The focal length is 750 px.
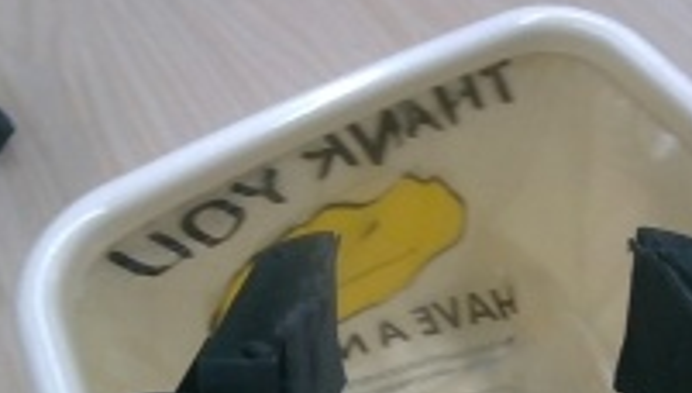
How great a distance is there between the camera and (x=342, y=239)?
0.220m

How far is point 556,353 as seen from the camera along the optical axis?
27.2cm

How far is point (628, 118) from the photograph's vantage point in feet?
0.612

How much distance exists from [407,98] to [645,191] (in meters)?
0.068

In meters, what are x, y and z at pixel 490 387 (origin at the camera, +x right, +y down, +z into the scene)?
(0.055, 0.072, 0.276)

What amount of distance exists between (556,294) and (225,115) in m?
0.191

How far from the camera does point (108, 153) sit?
36.3 cm

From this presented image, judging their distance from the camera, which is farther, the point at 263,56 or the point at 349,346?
the point at 263,56

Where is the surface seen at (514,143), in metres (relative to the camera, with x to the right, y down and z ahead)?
(0.051, -0.016, 0.222)

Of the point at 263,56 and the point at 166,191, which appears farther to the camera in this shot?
the point at 263,56

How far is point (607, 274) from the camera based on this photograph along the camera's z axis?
22.4 centimetres

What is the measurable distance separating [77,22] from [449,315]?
266mm

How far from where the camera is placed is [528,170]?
229 millimetres

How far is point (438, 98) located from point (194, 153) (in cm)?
6.5

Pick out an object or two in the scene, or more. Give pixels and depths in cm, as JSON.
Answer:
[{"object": "printed bag", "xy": [411, 287], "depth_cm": 26.2}]

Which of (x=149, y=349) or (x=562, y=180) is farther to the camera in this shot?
(x=562, y=180)

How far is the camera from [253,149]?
0.570ft

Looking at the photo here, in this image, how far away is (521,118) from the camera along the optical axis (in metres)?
0.215
